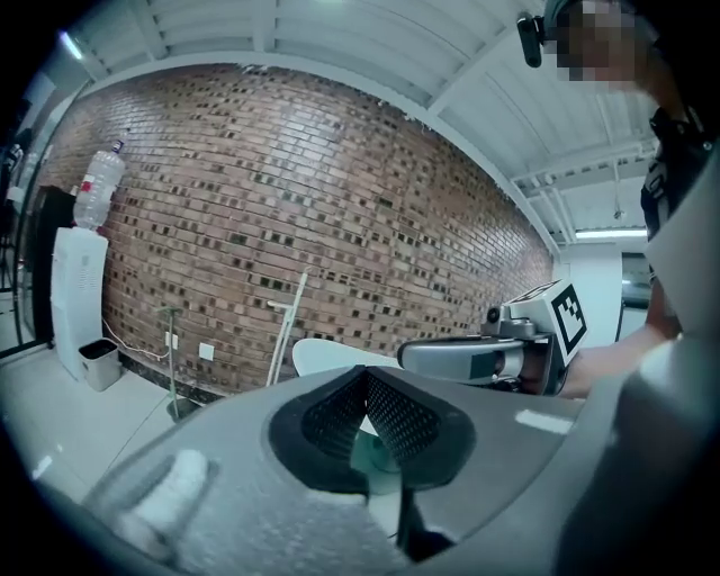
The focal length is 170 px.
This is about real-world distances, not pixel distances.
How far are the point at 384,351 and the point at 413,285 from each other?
48.7 centimetres

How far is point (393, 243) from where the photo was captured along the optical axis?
103.6 centimetres

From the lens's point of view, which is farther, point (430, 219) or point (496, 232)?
point (496, 232)

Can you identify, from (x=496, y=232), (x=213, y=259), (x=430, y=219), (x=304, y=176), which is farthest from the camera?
(x=496, y=232)

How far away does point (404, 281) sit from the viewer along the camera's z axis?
3.565 ft

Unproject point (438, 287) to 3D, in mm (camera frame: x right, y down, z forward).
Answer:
(554, 11, 1183)

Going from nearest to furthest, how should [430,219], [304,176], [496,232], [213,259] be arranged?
[213,259] → [304,176] → [430,219] → [496,232]

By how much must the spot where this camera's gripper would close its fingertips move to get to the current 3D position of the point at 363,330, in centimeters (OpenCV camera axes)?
(0.1, 22.0, 91.7)

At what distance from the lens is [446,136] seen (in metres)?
1.13

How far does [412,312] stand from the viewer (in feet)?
3.70

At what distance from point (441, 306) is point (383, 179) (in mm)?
987

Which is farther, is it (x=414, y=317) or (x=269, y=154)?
(x=414, y=317)

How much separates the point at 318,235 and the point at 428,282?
78.7 cm

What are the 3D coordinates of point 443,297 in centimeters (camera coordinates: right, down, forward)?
(61.5, 8.8, 121.2)

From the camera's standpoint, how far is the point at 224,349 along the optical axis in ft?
2.52

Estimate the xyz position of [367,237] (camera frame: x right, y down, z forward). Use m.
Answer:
(0.028, -0.284, 0.979)

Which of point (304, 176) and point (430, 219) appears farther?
point (430, 219)

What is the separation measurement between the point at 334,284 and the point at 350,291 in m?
0.10

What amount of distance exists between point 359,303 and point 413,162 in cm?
106.4

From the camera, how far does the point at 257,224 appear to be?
30.76 inches

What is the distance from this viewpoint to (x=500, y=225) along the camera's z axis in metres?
1.42

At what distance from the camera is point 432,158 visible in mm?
1090

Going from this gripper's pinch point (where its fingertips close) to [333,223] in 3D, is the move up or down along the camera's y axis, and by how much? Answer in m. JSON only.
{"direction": "up", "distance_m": 0.404}

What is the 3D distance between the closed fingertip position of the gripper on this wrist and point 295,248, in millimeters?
871

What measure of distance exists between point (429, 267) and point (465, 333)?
2.406 ft

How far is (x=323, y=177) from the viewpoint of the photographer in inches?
34.09

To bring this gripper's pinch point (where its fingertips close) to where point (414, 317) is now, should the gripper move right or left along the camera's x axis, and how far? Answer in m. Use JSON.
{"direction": "right", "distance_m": 0.353}
